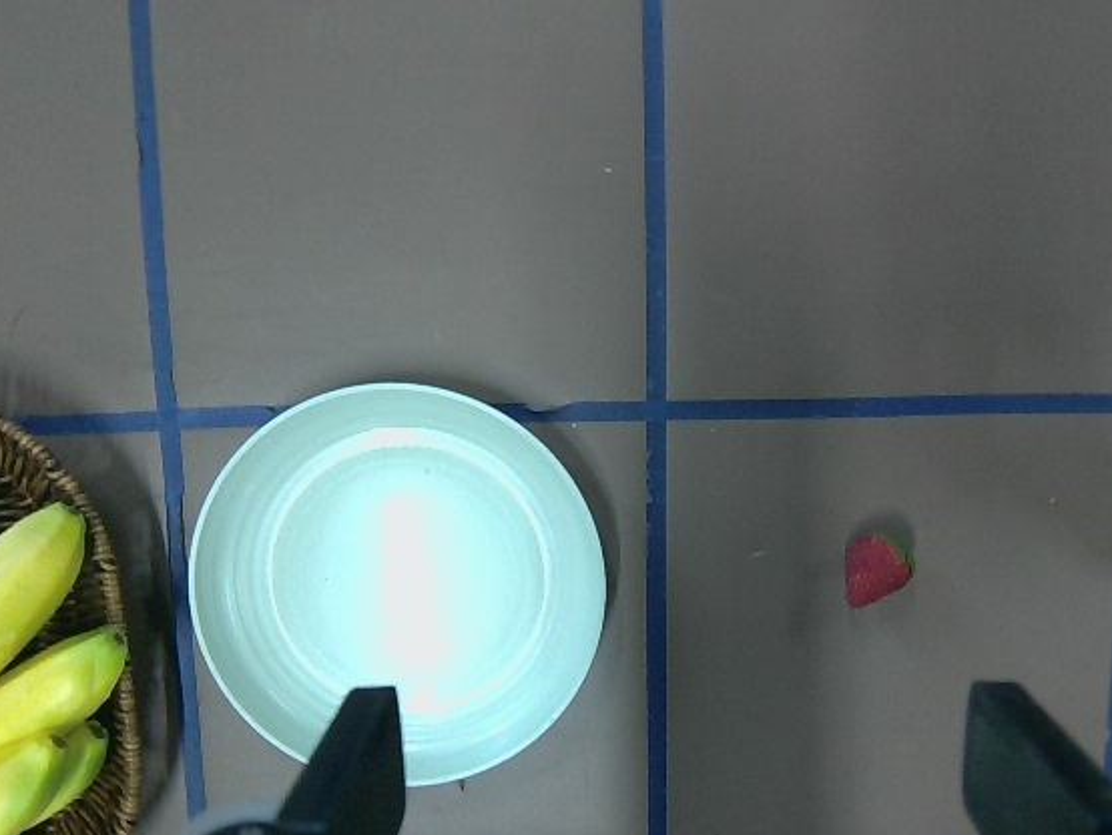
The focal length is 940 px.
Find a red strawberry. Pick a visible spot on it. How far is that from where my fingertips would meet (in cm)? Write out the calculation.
Where the fingertips would meet: at (682, 705), depth ≈ 15.9 cm
Red strawberry: at (876, 563), depth ≈ 45.8 cm
Forward = object depth - fingertip depth = 45.8 - 15.9 = 29.9 cm
Right of the fingertips ≈ 11.6 cm
Down from the fingertips ≈ 0.3 cm
Distance = sqrt(forward^2 + right^2 + down^2) = sqrt(29.9^2 + 11.6^2 + 0.3^2) = 32.1 cm
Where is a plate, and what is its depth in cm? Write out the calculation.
Location: (390, 536)
Edge pixels: (196, 535), (601, 625)
Size in the image = sqrt((601 - 196)^2 + (625 - 535)^2) = 415 px
Actual size ≈ 19.7 cm
Distance = focal length * actual size / size in the image = 940 * 19.7 / 415 = 44.6 cm
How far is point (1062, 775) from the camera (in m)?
0.12
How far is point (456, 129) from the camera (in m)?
0.44
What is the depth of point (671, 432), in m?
0.46
